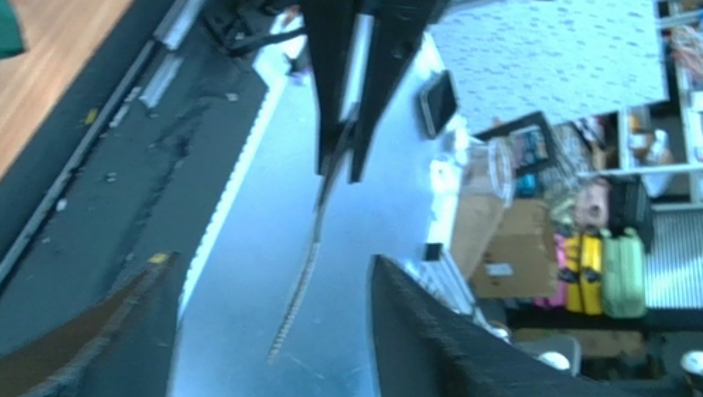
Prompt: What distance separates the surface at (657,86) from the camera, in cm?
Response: 258.7 cm

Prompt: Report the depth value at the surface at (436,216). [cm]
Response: 94.5 cm

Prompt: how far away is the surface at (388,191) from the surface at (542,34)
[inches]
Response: 75.1 in

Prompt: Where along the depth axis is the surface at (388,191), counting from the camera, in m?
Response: 0.796 m

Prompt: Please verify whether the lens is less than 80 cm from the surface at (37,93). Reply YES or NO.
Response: YES

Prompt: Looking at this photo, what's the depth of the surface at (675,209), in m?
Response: 4.120 m

